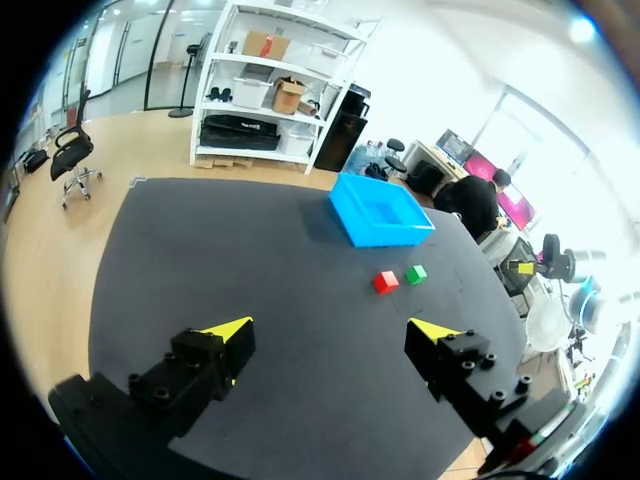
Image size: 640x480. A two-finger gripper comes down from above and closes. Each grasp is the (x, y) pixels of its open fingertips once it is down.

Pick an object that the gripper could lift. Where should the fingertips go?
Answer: [[404, 264], [420, 291]]

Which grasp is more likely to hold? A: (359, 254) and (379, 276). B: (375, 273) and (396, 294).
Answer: B

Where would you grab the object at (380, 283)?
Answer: [[373, 272], [394, 296]]

